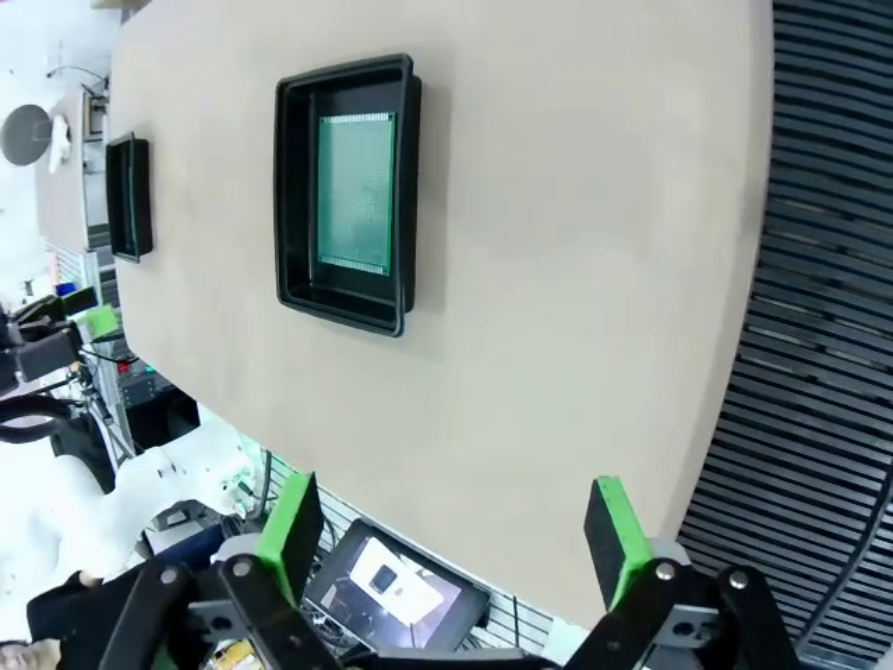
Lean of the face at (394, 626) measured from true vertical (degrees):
33
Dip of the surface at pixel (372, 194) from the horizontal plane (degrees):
0
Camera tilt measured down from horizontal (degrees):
50
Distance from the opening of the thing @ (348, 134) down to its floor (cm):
3.1
